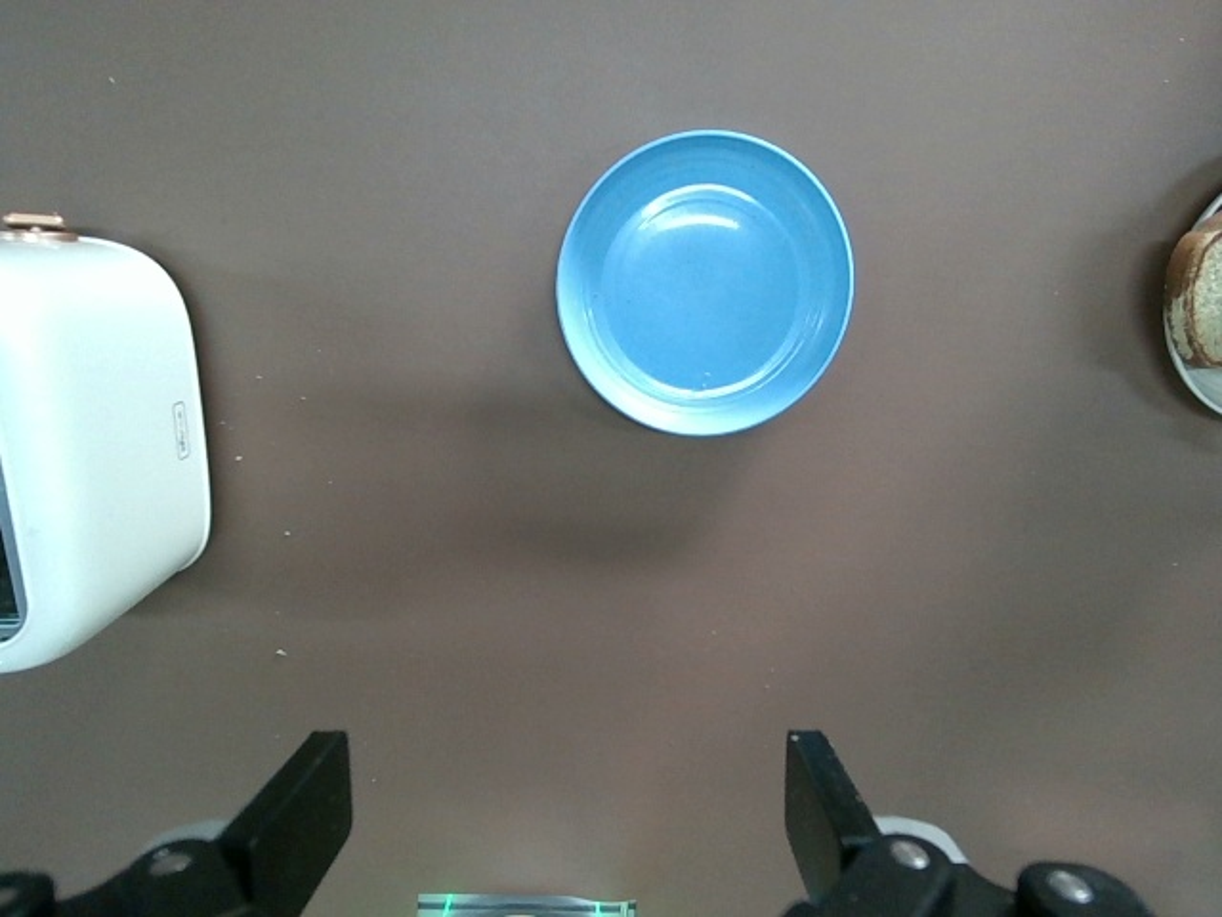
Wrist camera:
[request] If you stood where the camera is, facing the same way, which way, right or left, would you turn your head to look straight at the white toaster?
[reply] left
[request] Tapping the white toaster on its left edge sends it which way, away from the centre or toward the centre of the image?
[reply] toward the centre
